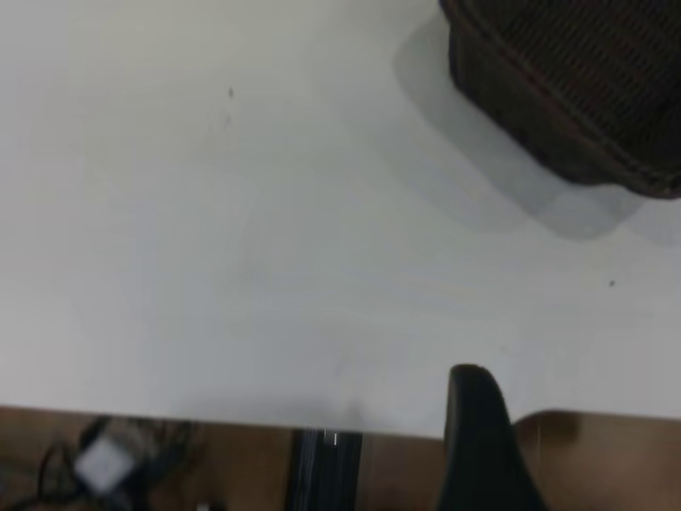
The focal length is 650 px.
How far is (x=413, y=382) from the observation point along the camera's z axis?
425 millimetres

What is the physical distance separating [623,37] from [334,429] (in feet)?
1.15

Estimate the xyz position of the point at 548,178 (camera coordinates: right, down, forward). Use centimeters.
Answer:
(14.2, -6.0, 46.4)

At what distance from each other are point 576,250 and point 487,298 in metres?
0.07

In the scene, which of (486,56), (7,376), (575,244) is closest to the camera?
(486,56)

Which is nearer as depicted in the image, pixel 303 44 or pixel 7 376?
pixel 7 376

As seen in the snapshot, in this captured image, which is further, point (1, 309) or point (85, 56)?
point (85, 56)

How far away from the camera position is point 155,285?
1.405 ft

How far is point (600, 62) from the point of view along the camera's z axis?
1.566ft

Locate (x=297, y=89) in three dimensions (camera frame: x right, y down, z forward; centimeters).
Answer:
(-3.6, -12.4, 46.8)

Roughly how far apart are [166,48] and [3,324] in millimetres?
218

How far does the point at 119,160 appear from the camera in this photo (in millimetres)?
446

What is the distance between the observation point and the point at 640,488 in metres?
1.12

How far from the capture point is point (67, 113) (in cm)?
45.2

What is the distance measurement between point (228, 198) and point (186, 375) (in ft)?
0.40

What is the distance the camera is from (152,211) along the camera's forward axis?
1.442 feet

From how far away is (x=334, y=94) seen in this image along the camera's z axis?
46.9 centimetres

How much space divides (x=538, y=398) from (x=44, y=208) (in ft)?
1.15

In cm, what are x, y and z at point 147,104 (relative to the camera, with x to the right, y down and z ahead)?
(-14.0, -11.1, 45.7)

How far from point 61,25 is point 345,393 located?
0.33 m

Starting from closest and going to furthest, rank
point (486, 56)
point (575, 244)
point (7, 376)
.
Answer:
1. point (486, 56)
2. point (7, 376)
3. point (575, 244)

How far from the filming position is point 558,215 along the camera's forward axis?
458 mm

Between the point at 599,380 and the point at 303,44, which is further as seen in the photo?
the point at 303,44
